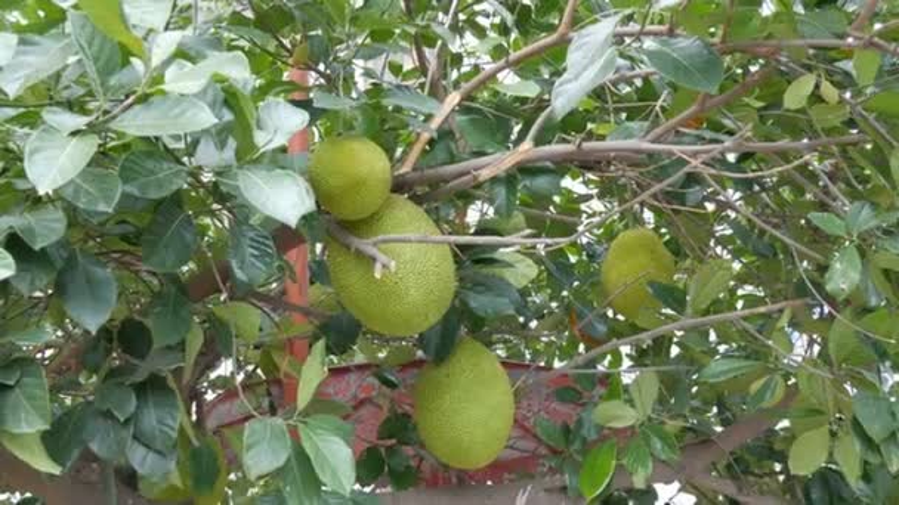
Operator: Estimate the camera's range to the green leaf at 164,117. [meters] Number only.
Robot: 2.506
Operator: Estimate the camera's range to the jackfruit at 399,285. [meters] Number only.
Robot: 3.336
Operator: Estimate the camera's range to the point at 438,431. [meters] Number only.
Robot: 3.669
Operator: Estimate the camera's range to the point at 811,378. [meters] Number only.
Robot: 3.614
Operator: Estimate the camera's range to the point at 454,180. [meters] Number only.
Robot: 3.428
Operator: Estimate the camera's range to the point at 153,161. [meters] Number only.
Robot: 2.761
